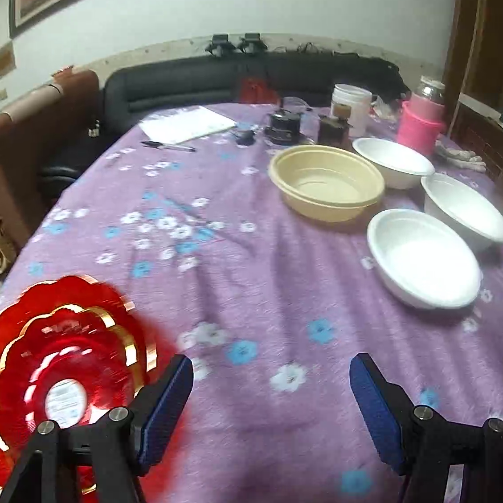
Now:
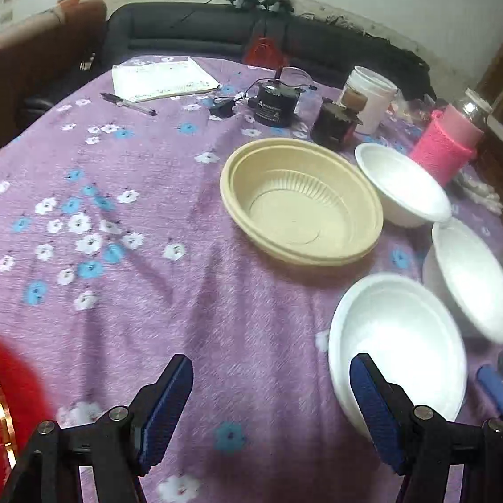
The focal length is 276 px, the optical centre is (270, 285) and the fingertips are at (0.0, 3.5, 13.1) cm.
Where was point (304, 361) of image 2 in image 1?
[357, 274]
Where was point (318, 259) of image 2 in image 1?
[346, 206]
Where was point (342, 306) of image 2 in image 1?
[371, 227]
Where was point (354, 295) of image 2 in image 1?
[375, 221]
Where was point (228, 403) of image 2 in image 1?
[313, 307]
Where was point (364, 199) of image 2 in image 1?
[367, 172]
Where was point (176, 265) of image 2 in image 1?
[252, 234]
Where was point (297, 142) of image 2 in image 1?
[312, 146]
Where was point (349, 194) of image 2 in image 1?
[357, 173]
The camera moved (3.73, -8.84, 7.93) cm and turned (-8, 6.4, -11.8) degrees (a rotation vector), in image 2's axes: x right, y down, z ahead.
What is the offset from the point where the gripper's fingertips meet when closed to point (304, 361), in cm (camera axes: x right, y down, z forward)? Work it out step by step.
Match in image 1: (357, 274)
Lens distortion: small
Without the rotation = (357, 274) rotated by (8, -6.4, 11.8) degrees = (329, 251)
Parallax in y = 251 − 361 = -110 px
Pixels from centre = 251 − 285 = -34 px
Depth = (focal length × move down − pixels from centre × move ahead) / parallax = (276 × (-8.84) − (-34) × 7.93) / (-110) = (-2439.84 − (-269.62)) / (-110) = -2170.22 / (-110) = 19.7 cm
Right of the camera ≈ 2.5 cm
Down from the camera ≈ 5.6 cm
From the fingertips = (right, down, depth) − fingertips = (2.5, 5.6, 19.7) − (0.0, 3.5, 13.1) = (2.5, 2.1, 6.6) cm
Between the fingers? no
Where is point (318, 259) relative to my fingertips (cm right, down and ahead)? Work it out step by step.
Match in image 1: (346, 206)
Lens distortion: too large to triangulate
Depth ≈ 19.1 cm
Right of the camera = (x − centre x) × depth / focal length = (318 − 270) × 19.1 / 276 = 3.3 cm
Down from the camera = (y − centre y) × depth / focal length = (259 − 285) × 19.1 / 276 = -1.8 cm
From the fingertips = (right, down, depth) − fingertips = (3.3, -1.8, 19.1) − (0.0, 3.5, 13.1) = (3.3, -5.3, 6.0) cm
Between the fingers? no
